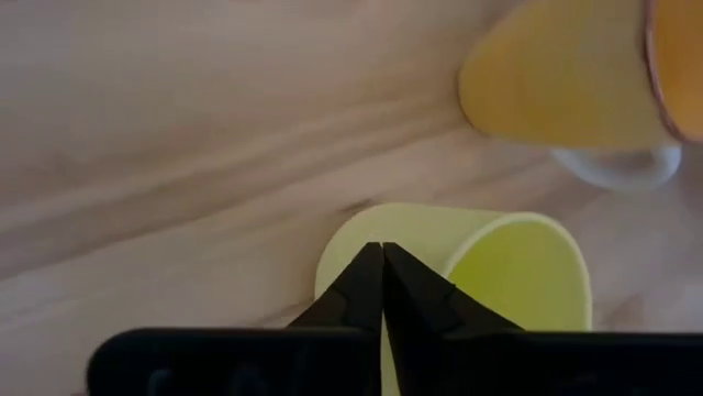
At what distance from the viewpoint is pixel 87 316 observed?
13.5 centimetres

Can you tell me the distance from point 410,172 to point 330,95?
0.203 feet

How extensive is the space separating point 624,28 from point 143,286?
0.207m

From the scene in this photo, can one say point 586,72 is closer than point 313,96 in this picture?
Yes

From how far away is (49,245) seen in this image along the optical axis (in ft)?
0.422

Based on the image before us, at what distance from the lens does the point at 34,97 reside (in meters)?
0.124

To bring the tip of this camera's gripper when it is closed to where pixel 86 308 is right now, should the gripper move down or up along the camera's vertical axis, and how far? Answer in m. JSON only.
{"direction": "down", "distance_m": 0.022}

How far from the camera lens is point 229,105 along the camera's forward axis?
0.154 m

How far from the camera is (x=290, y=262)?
172 millimetres

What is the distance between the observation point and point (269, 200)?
0.165 m

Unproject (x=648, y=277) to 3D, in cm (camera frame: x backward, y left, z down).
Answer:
(-34.1, -28.5, 7.3)

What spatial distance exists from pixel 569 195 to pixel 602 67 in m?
0.162

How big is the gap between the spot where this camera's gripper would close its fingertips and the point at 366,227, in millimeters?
61

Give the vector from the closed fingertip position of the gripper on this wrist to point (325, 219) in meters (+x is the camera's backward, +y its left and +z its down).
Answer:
(-0.069, 0.024, -0.010)

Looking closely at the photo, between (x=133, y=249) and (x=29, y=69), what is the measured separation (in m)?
0.072

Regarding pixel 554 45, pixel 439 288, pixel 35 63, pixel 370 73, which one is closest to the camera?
pixel 439 288

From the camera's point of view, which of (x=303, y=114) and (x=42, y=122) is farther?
(x=303, y=114)

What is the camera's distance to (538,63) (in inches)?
6.16

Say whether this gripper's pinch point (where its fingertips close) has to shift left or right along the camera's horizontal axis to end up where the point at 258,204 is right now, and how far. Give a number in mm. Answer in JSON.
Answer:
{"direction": "left", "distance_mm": 54}

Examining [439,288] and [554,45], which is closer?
[439,288]

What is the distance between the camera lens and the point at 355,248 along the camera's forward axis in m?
0.162

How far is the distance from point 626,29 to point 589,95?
25mm

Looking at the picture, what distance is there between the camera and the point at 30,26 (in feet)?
0.402

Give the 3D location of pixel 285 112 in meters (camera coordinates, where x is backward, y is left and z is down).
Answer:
(-0.166, 0.032, -0.041)

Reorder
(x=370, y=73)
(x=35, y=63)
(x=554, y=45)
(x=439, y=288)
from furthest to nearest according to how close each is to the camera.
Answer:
(x=370, y=73)
(x=554, y=45)
(x=35, y=63)
(x=439, y=288)

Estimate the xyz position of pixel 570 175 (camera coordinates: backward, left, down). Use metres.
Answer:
(-0.272, -0.167, -0.020)
